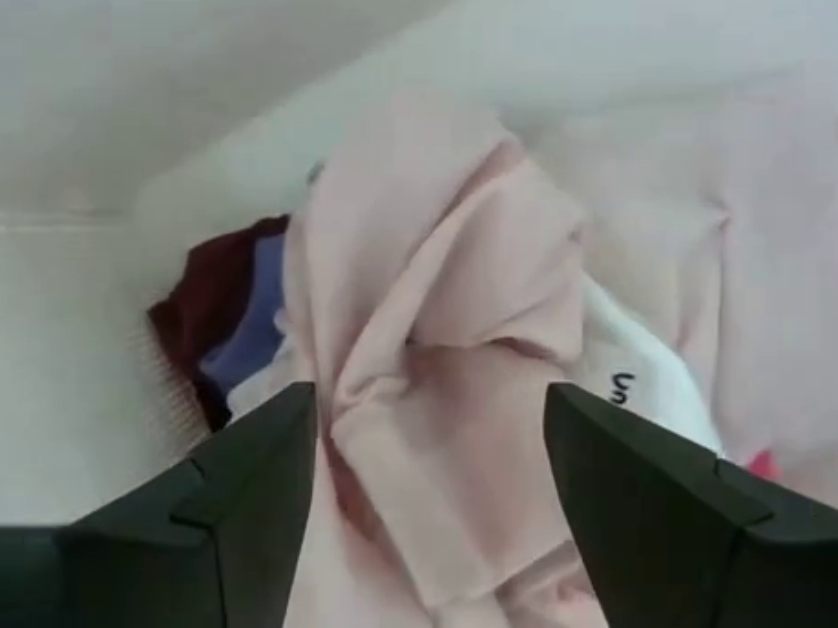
Is the maroon garment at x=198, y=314 to the gripper's left or to its right? Answer in JSON.

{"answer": "left"}

distance from camera to the maroon garment? In cm, please. Answer in JSON.

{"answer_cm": 24.3}

